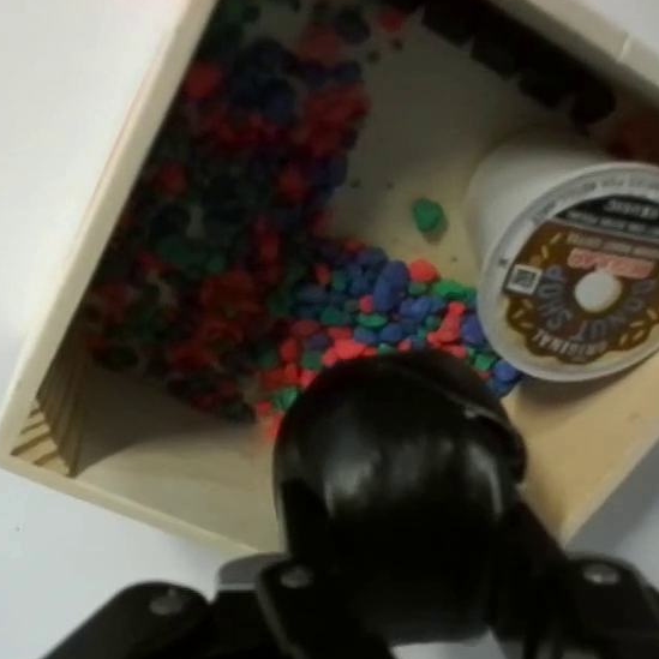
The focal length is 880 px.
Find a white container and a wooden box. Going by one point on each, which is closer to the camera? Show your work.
White container: at (593, 232), depth ≈ 18.1 cm
Wooden box: at (97, 436), depth ≈ 21.3 cm
Depths: 18.1 < 21.3
Closer: white container
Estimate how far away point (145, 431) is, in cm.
22.9
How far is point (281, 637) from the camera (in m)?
0.11
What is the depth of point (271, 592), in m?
0.12
